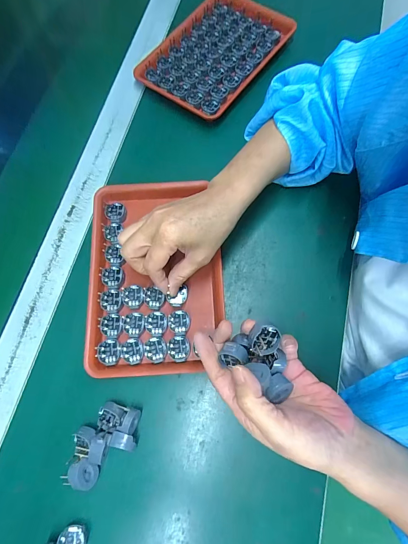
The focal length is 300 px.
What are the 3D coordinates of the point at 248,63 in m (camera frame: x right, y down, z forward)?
(0.070, -0.321, 0.471)

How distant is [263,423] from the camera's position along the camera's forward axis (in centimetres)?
21.5

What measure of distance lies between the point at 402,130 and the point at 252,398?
25.2cm

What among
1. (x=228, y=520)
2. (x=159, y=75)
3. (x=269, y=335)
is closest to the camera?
(x=269, y=335)

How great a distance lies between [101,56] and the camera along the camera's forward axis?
2.864 feet

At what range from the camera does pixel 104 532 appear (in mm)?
292

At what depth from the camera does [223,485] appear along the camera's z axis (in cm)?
30.0

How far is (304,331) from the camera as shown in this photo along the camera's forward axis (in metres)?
0.349

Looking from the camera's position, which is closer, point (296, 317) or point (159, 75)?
point (296, 317)

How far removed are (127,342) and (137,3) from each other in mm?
774

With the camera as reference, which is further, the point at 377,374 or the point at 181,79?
the point at 181,79

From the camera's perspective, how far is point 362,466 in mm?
228

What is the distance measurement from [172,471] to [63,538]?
117 mm

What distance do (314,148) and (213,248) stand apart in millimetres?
169

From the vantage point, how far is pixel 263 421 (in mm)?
215

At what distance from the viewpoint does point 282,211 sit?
0.404 metres

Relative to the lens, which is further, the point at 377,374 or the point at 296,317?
the point at 296,317

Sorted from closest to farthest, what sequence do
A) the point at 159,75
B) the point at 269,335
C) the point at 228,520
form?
the point at 269,335, the point at 228,520, the point at 159,75

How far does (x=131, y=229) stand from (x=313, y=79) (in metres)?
0.270

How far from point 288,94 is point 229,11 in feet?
0.961

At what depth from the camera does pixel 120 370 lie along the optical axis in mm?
323

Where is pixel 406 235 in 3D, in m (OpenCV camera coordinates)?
(0.180, -0.031, 0.261)

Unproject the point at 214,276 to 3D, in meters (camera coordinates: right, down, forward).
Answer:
(0.013, 0.008, 0.372)
